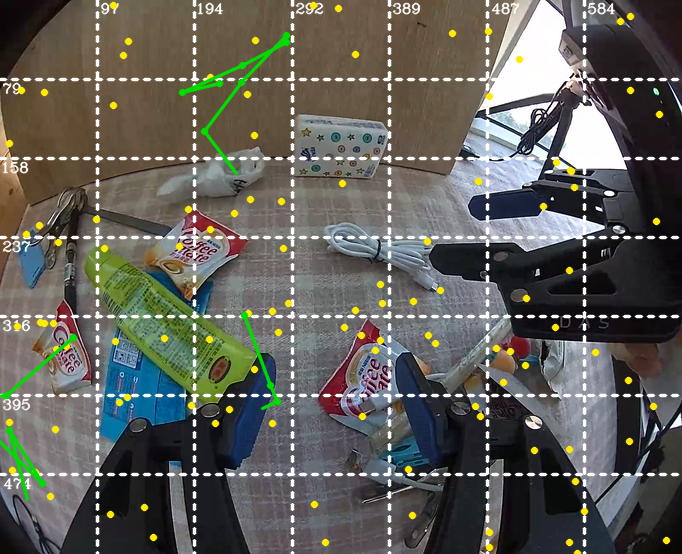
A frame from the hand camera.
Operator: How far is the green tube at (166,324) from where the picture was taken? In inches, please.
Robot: It's 5.2 inches away.
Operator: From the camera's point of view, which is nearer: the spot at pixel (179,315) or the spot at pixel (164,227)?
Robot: The spot at pixel (179,315) is nearer the lens.
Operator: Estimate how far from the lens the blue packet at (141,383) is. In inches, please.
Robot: The camera is 4.7 inches from the blue packet at (141,383).
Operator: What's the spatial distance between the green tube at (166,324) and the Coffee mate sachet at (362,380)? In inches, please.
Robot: Roughly 4.8 inches.
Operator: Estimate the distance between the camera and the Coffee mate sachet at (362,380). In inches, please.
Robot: It's 5.8 inches away.
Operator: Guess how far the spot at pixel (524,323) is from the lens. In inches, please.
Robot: The depth is 2.9 inches.
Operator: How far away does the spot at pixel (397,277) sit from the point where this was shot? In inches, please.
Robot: It's 7.4 inches away.
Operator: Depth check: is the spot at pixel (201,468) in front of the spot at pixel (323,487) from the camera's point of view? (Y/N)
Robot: Y
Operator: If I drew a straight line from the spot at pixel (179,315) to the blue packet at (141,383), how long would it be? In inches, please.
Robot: Around 2.1 inches.
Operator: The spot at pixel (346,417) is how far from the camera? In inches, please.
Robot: Looks like 5.4 inches.
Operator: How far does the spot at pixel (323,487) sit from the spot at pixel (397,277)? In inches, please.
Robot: About 5.9 inches, straight-line.
